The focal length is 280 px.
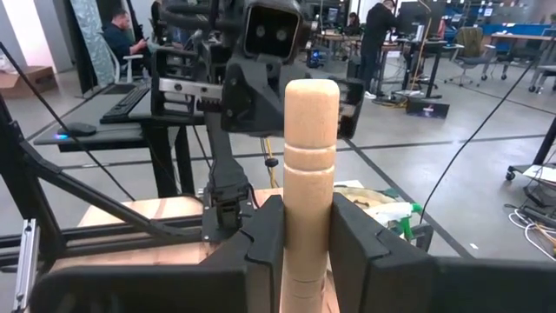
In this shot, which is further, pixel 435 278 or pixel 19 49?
pixel 19 49

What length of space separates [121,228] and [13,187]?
0.691ft

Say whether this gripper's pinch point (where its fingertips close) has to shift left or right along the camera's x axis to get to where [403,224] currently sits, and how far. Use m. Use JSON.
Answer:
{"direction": "right", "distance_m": 0.212}

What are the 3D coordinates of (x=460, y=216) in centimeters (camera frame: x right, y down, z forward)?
(139.0, 43.8, 210.0)

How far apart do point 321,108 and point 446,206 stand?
8.347 feet

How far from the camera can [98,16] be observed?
13.266 feet

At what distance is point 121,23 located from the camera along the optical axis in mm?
3807

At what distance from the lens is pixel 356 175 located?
2616mm

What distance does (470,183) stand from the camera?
8.251ft

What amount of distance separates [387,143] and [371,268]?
136.09 inches

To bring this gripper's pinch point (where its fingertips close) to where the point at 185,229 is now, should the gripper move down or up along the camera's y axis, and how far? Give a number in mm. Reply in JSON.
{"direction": "down", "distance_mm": 145}

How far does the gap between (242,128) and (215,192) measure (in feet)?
1.273

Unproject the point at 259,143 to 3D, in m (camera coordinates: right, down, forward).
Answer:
(-0.186, -0.171, 3.231)

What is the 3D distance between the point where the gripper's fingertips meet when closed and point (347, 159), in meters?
2.893

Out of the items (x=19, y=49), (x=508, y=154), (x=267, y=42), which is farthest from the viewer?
(x=19, y=49)

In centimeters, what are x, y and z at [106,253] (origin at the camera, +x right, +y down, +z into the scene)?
(-35.9, 20.3, 59.2)

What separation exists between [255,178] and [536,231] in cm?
210.7

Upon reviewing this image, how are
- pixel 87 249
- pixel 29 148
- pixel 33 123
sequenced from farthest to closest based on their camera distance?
pixel 33 123 → pixel 87 249 → pixel 29 148

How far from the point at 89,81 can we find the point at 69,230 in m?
4.754

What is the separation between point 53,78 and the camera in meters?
4.823

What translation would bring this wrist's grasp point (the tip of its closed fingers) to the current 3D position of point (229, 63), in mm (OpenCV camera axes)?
(-45, -89, 100)

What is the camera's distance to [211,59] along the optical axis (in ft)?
0.755

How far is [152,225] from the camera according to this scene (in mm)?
593

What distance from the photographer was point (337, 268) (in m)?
0.084

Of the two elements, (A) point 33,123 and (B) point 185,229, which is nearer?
(B) point 185,229

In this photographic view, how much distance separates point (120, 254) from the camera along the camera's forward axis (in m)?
0.593
